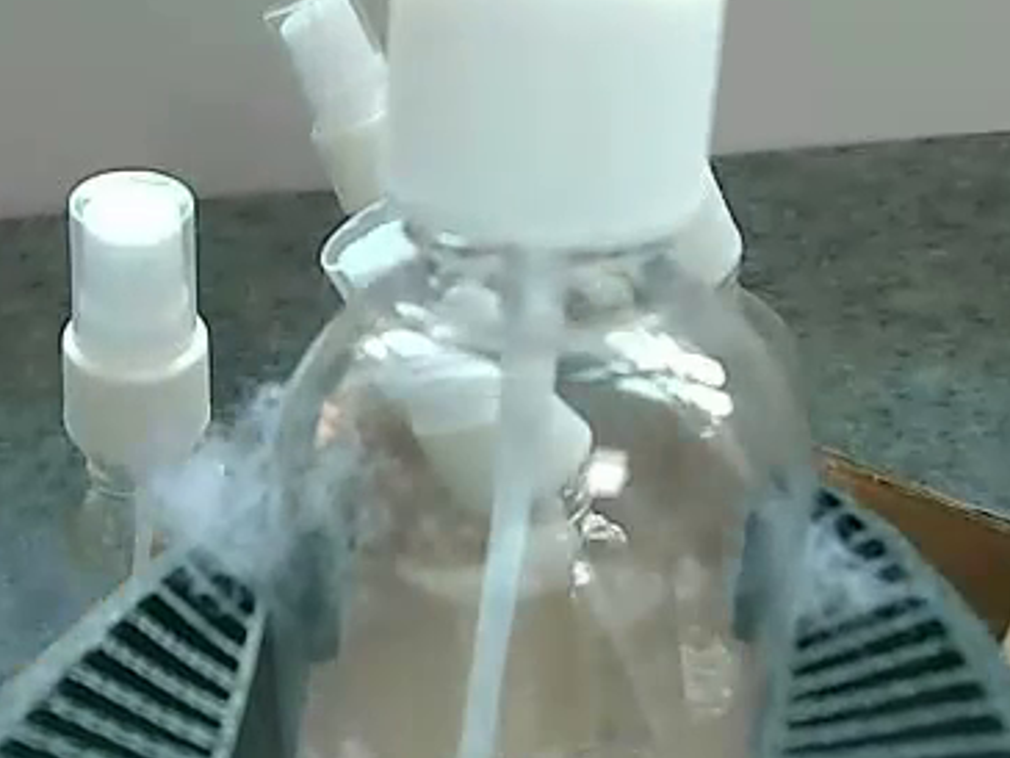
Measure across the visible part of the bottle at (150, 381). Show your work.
Physical size ≈ 2.1 cm
Edge pixels: (65, 381), (208, 381)
Apparent size = 208 − 65 = 143 px
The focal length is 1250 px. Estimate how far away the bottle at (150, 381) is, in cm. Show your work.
Depth = focal length × physical size ÷ apparent size = 1250 × 2.1 ÷ 143 = 18.4 cm
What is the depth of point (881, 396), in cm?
32.1
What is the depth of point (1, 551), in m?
0.334
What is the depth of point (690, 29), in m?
0.082
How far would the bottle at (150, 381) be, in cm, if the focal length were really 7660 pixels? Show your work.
Depth = focal length × physical size ÷ apparent size = 7660 × 2.1 ÷ 143 = 112.5 cm
